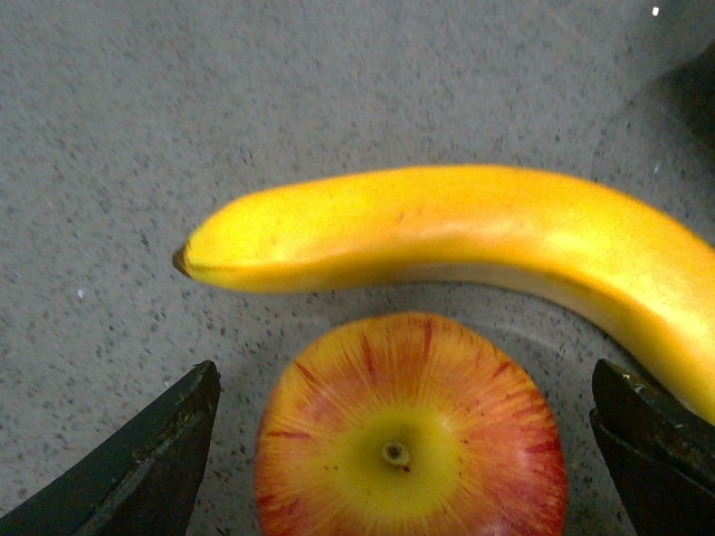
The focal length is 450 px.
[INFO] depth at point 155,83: 21.2 cm
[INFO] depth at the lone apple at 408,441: 8.1 cm
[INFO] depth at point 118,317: 16.1 cm
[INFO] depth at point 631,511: 8.6 cm
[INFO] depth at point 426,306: 15.9 cm
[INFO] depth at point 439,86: 20.4 cm
